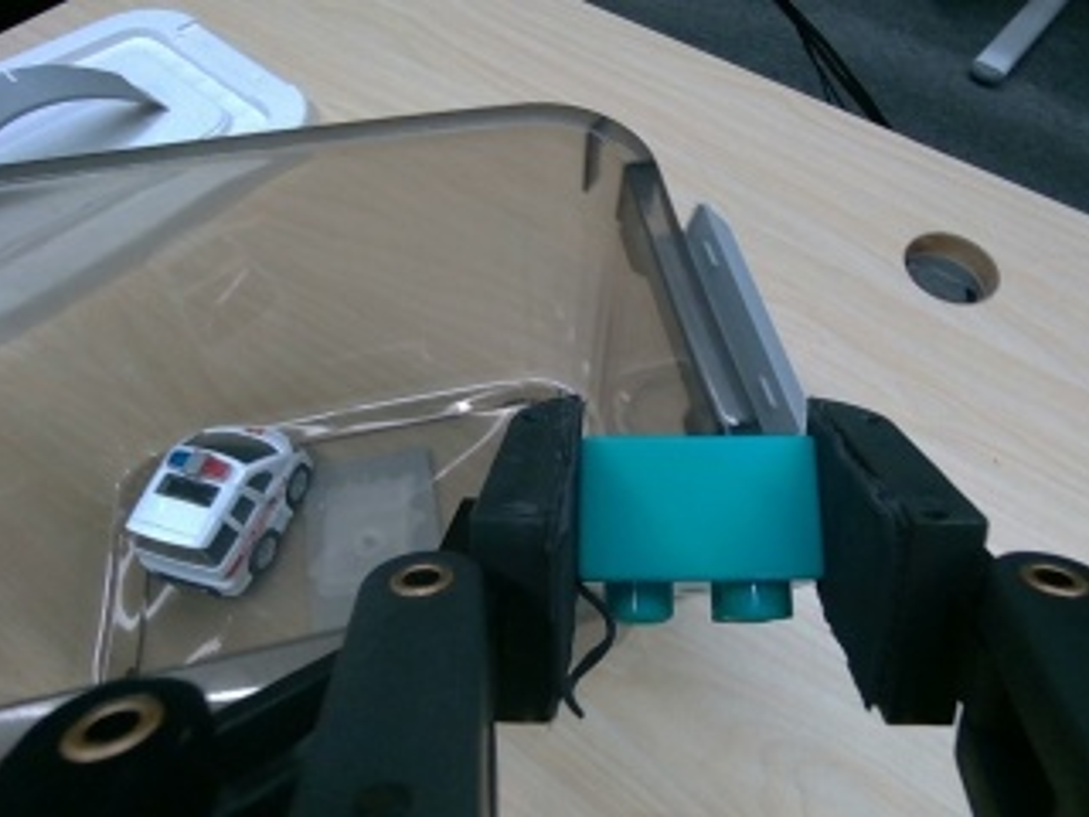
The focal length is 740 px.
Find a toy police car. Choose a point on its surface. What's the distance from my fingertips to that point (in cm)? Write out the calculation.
Where the fingertips would meet: pixel (690, 451), depth ≈ 11.2 cm
Toy police car: pixel (222, 502), depth ≈ 25.4 cm
Ahead = object depth - fingertip depth = 25.4 - 11.2 = 14.2 cm
Right of the fingertips ≈ -15.0 cm
Down from the fingertips ≈ 2.6 cm
Distance = √(ahead² + right² + down²) = √(14.2² + (-15.0)² + 2.6²) = 20.8 cm
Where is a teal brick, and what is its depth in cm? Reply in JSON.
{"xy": [695, 505], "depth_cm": 9.3}
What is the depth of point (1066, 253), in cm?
39.6
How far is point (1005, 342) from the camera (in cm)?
36.2
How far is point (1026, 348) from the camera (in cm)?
36.0
